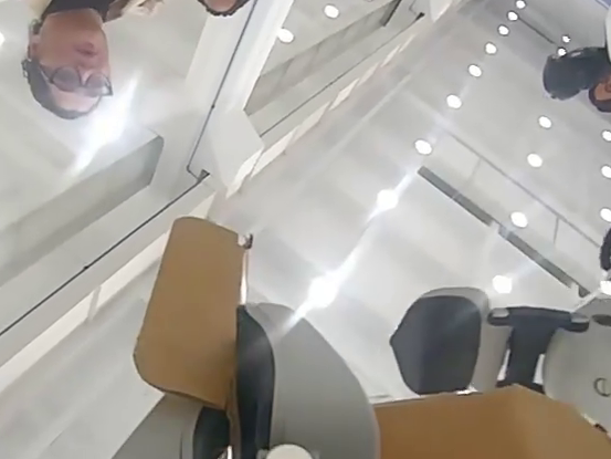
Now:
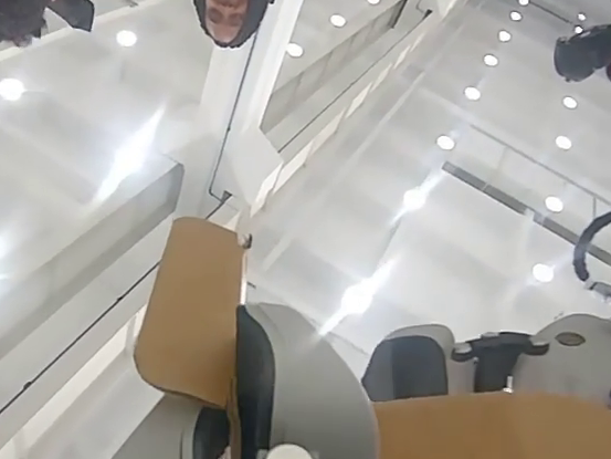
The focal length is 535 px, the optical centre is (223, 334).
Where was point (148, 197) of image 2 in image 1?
[124, 167]
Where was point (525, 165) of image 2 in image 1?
[496, 178]
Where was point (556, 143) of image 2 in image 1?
[527, 160]
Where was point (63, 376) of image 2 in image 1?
[22, 341]
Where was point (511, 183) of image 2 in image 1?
[481, 194]
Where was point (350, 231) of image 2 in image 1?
[322, 224]
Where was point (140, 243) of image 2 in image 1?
[112, 214]
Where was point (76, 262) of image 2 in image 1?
[45, 226]
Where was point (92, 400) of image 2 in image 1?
[49, 368]
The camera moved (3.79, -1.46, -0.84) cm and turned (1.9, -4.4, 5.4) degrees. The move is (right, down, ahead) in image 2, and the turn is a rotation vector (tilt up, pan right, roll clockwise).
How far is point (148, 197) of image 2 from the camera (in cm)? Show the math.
Same point in image 1: (124, 167)
Lens distortion: small
Corrected for the turn = (124, 167) rotated by (-1.9, 4.4, -5.4) degrees = (153, 196)
Disparity in x = 153 - 148 = 5 px, too small to triangulate
Estimated depth ≈ 501.0 cm
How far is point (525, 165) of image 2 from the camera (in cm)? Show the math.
Same point in image 1: (496, 178)
Lens distortion: small
Corrected for the turn = (496, 178) rotated by (-1.9, 4.4, -5.4) degrees = (531, 163)
Disparity in x = 531 - 525 = 6 px, too small to triangulate
Estimated depth ≈ 558.2 cm
